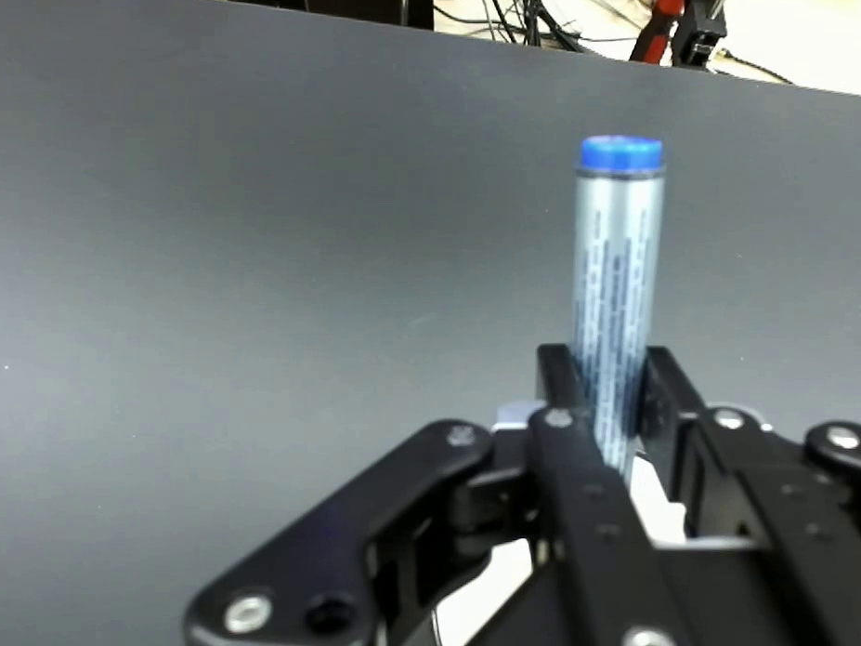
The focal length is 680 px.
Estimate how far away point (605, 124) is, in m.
0.385
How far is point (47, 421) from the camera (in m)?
0.285
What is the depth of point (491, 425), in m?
0.306
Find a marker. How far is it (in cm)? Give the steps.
Position in the image: (614, 257)
Endpoints: (573, 302), (651, 307)
Apparent size = √((651 − 573)² + (307 − 302)²) = 78 px
Physical size ≈ 1.8 cm
Depth = focal length × physical size / apparent size = 680 × 1.8 / 78 = 15.7 cm
